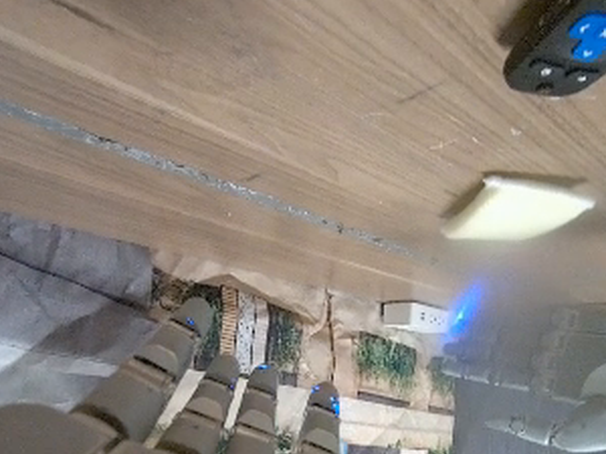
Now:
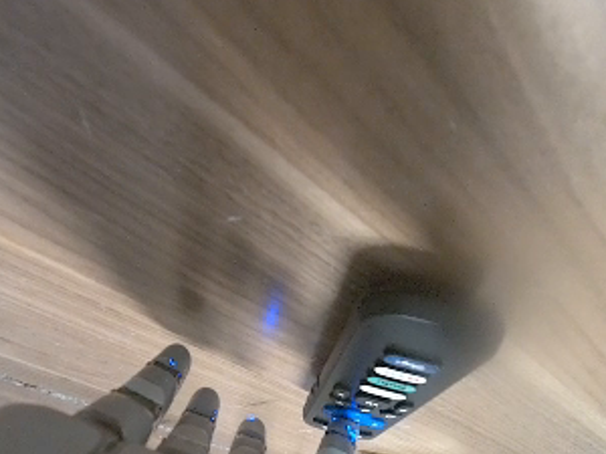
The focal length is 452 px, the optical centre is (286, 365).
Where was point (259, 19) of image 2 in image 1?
out of view
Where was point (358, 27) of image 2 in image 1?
out of view
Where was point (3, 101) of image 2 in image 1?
out of view
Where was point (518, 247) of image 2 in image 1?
out of view
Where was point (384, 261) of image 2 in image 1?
out of view
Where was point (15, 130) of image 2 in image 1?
out of view
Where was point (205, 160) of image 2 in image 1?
out of view
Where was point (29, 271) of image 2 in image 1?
out of view
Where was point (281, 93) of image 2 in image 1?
out of view
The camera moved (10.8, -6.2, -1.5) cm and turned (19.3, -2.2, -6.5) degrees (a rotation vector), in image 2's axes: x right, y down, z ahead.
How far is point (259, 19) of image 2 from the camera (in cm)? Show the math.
Same point in image 1: out of view, so can't triangulate
Estimated depth ~ 7.6 cm
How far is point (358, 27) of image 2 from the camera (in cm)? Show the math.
Same point in image 1: out of view, so can't triangulate
Estimated depth ~ 7.4 cm
